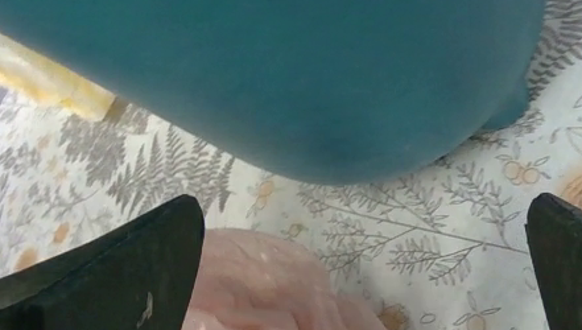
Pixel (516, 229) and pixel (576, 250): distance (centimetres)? Roughly 16.2 cm
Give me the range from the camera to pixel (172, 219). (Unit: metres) Roughly 0.132 m
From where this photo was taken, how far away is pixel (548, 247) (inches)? Roughly 5.0 in
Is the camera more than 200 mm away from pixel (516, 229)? Yes
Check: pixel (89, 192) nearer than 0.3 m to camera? No
